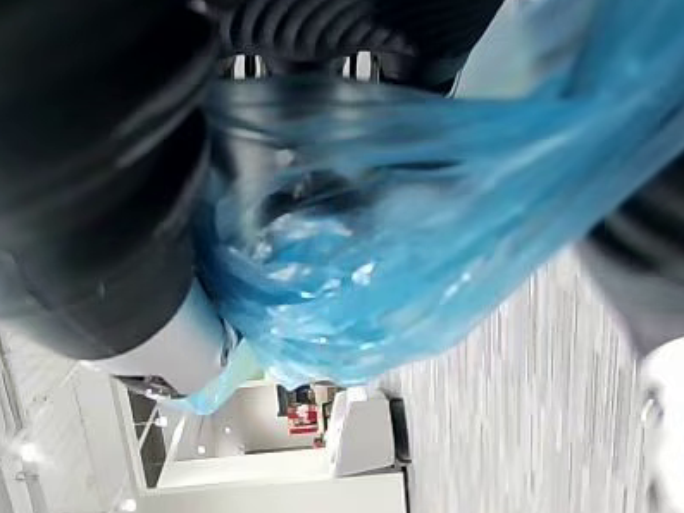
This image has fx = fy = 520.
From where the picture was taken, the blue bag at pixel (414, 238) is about 0.091 meters away.
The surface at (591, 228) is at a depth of 0.090 meters.
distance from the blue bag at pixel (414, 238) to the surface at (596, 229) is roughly 0.028 meters
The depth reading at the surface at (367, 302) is 0.100 meters.
